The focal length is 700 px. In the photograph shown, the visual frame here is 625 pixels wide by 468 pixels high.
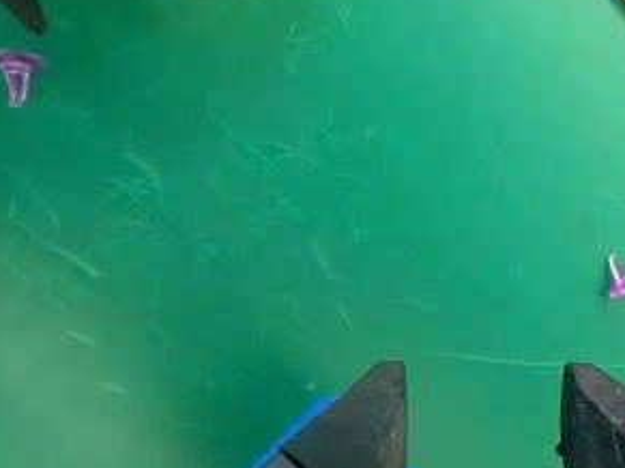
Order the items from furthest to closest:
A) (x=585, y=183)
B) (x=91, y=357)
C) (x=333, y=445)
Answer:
(x=585, y=183), (x=91, y=357), (x=333, y=445)

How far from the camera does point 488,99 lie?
0.356 metres

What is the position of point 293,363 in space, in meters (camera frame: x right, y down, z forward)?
(-0.008, 0.059, 0.323)

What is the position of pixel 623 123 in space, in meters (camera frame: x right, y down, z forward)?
(0.169, -0.061, 0.365)

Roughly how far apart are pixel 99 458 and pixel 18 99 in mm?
155

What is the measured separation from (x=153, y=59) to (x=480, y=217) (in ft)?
0.551

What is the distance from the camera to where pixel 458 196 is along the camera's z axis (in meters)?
0.346

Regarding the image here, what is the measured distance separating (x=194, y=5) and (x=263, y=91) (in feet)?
0.162

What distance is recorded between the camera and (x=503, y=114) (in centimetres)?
35.6

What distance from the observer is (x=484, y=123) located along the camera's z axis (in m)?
0.354

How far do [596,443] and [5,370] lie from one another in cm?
27.8

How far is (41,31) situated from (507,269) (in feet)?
0.751

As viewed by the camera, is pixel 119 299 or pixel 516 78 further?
pixel 516 78

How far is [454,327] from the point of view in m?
0.335

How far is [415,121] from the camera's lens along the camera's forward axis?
34.9 centimetres

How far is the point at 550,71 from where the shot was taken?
364 mm

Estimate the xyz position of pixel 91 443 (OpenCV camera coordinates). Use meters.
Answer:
(-0.091, 0.088, 0.307)

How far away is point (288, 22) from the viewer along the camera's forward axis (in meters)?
0.349

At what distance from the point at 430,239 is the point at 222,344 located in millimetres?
109

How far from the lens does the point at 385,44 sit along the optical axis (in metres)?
0.354

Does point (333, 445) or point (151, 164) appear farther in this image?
point (151, 164)

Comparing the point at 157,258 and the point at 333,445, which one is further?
the point at 157,258

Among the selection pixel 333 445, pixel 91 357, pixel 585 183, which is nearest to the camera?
pixel 333 445
